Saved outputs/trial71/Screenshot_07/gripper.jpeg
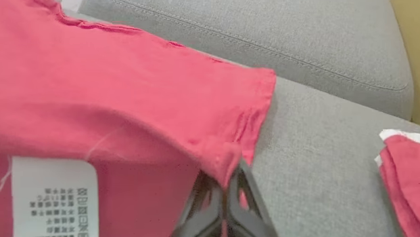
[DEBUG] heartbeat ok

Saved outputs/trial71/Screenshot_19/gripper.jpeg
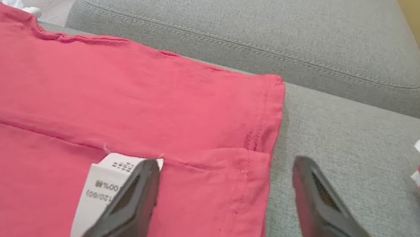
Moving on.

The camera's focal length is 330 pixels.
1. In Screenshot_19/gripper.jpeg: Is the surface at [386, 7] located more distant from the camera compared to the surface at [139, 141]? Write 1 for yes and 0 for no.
1
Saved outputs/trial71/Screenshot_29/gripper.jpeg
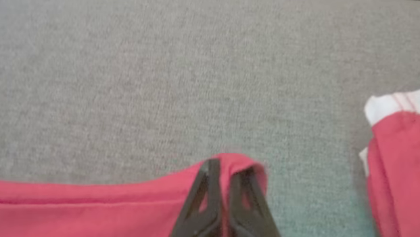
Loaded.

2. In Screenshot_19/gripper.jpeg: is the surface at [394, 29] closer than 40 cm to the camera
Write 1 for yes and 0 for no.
0
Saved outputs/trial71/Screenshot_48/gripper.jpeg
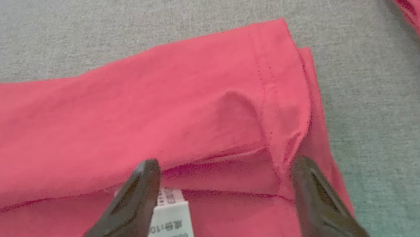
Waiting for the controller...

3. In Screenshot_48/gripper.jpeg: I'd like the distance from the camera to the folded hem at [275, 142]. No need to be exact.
Roughly 12 cm from the viewpoint.
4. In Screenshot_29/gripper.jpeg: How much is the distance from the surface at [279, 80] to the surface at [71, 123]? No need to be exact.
approx 10 cm
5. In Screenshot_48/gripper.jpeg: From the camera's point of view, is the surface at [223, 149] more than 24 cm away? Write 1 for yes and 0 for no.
0
